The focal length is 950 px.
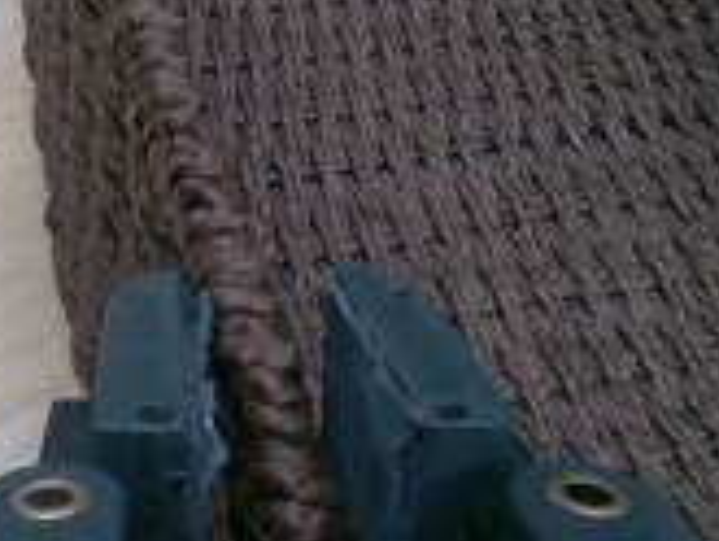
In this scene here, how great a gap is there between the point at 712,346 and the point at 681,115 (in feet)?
0.273

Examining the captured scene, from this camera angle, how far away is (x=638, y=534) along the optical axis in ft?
0.230

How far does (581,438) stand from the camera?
0.741ft

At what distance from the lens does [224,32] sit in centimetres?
28.2

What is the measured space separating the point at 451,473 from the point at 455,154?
0.661 ft

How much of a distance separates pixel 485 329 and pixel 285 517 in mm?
154

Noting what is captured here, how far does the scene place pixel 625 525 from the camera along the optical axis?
0.232 feet

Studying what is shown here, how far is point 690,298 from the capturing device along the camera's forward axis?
260mm

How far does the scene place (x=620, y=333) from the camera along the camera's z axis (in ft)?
0.811

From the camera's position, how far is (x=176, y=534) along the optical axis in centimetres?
7.5

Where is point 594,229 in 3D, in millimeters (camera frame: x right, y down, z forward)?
(60, -11, 268)

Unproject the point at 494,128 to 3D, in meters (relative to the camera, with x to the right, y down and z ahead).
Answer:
(0.036, -0.040, 0.282)

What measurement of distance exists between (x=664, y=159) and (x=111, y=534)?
25.2 cm

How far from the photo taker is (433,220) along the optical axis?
25.5cm

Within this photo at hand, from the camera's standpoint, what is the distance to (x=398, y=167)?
0.263 meters

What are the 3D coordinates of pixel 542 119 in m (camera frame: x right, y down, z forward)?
(0.050, -0.043, 0.289)

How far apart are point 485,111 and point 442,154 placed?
0.025 m

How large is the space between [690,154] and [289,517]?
0.235 meters
